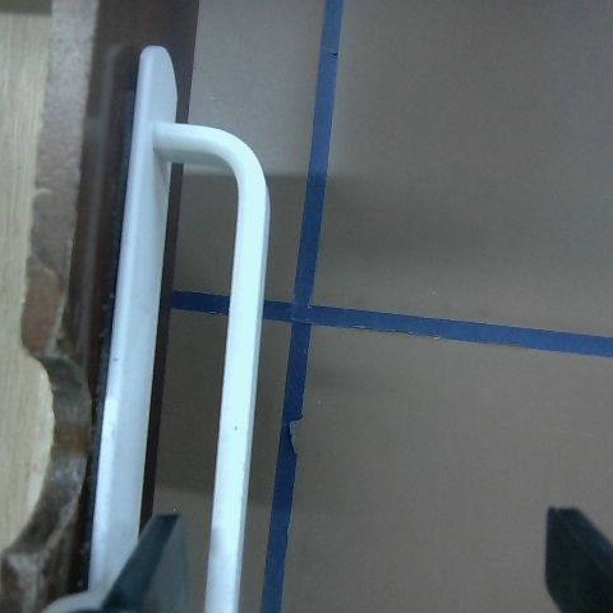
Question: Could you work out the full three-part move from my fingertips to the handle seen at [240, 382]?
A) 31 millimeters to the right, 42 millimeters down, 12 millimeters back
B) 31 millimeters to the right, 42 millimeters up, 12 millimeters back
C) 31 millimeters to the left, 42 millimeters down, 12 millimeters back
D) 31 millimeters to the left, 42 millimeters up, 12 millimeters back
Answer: D

